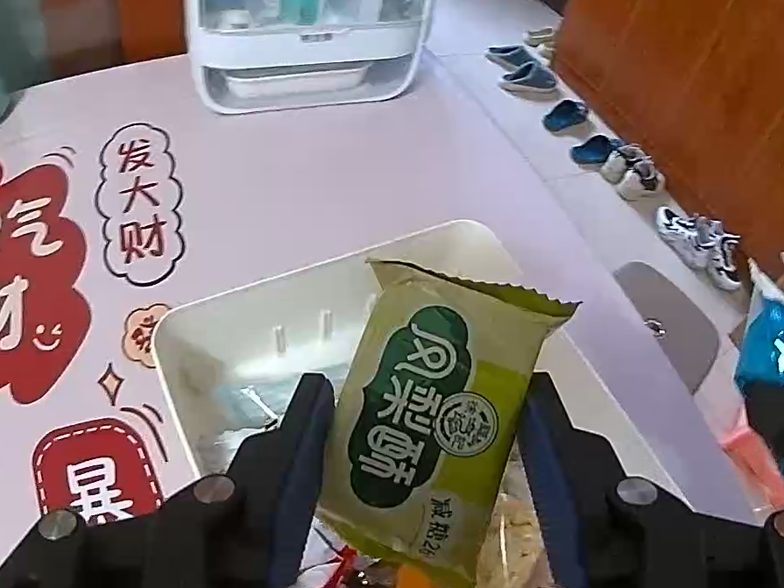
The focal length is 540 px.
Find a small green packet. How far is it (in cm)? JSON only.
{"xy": [422, 432], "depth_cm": 10.6}
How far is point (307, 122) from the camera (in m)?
0.57
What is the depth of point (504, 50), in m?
2.22
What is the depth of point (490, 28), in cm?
241.5
